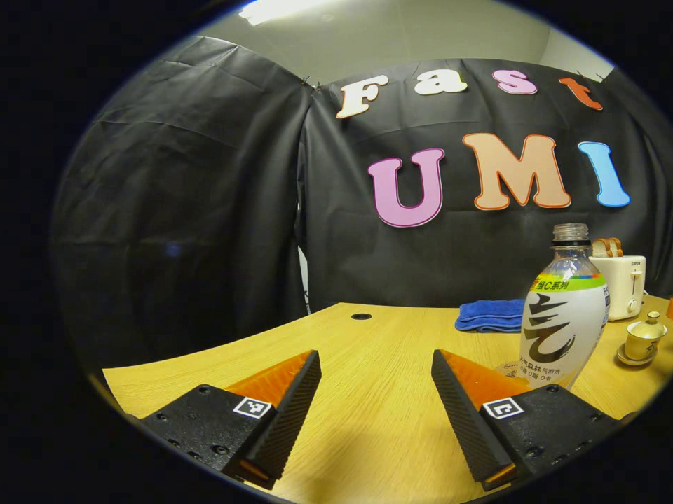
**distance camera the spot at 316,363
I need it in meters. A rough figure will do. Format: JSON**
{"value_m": 0.13}

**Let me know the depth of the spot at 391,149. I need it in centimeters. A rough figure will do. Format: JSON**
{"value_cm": 73}

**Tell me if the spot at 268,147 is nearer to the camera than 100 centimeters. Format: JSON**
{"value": true}

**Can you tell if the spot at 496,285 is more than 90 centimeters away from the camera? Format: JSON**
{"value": false}

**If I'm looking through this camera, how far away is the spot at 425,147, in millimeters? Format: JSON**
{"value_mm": 665}

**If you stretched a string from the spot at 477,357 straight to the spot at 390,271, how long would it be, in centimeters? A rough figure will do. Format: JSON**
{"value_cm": 48}

